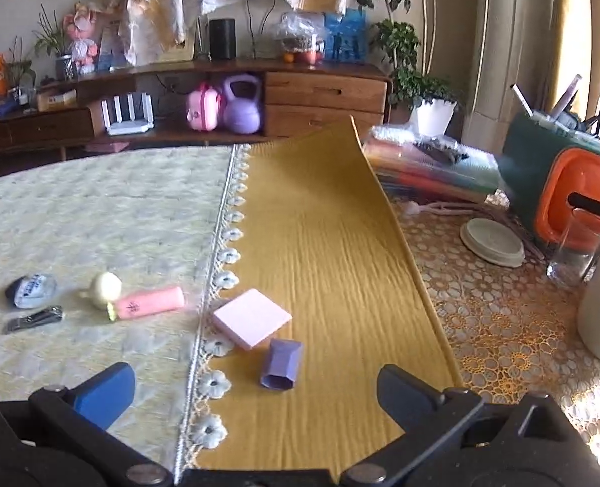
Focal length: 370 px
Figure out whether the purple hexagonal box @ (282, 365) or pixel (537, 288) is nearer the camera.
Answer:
purple hexagonal box @ (282, 365)
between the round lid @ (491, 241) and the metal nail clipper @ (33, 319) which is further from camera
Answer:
round lid
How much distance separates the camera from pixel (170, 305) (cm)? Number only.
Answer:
26.7
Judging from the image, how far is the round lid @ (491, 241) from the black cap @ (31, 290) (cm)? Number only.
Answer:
46.3
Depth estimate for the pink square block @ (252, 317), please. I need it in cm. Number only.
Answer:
26.0
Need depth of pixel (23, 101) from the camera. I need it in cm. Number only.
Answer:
159.8
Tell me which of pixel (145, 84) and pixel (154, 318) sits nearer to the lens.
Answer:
pixel (154, 318)
